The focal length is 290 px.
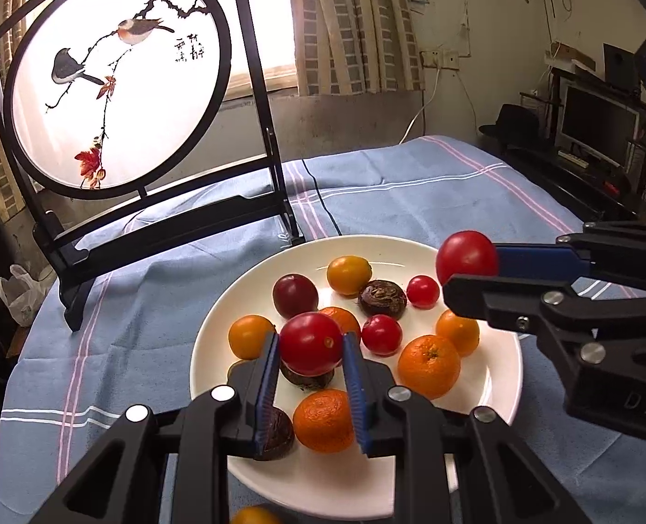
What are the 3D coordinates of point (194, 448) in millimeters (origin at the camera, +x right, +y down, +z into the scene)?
(-31, 45, 53)

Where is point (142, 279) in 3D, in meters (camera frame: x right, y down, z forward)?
(-0.246, 0.022, 0.332)

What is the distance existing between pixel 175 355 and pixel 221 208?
7.58 inches

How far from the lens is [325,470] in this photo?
14.8 centimetres

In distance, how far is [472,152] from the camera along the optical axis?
524mm

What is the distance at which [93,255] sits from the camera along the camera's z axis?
308 millimetres

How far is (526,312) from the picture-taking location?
0.074 meters

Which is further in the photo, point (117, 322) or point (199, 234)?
point (199, 234)

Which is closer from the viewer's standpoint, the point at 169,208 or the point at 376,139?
the point at 169,208

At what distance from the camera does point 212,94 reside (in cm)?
26.6

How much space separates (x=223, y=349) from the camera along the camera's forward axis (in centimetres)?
21.8

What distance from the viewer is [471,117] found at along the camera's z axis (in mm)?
1026

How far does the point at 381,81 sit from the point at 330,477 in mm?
970

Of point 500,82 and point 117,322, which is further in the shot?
point 500,82

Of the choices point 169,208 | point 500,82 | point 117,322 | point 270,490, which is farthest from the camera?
point 500,82

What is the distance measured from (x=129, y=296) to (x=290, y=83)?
863 mm

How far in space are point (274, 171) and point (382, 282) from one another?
188mm

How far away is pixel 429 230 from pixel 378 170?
0.204 meters

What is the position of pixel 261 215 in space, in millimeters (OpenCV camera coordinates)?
(-80, -61, 364)

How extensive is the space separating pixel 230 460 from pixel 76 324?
321mm

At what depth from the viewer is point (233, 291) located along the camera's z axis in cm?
25.4

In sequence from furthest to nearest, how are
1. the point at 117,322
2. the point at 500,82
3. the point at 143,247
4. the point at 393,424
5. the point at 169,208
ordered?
1. the point at 500,82
2. the point at 169,208
3. the point at 143,247
4. the point at 117,322
5. the point at 393,424

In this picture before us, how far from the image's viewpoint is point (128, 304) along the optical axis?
0.295 metres
